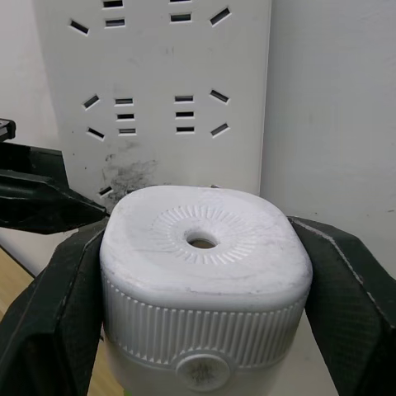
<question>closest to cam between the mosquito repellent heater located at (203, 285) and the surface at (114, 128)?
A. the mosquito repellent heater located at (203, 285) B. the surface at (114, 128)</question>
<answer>A. the mosquito repellent heater located at (203, 285)</answer>
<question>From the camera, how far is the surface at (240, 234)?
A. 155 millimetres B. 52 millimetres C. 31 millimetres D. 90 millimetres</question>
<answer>D. 90 millimetres</answer>
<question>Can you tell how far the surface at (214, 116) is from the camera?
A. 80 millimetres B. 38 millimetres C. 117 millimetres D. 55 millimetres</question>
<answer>C. 117 millimetres</answer>
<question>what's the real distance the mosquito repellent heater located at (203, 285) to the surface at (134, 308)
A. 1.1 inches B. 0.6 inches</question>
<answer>B. 0.6 inches</answer>
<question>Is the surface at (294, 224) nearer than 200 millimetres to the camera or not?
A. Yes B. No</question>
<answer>A. Yes</answer>
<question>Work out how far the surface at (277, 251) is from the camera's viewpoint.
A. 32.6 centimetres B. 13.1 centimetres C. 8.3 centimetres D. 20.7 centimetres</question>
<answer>C. 8.3 centimetres</answer>
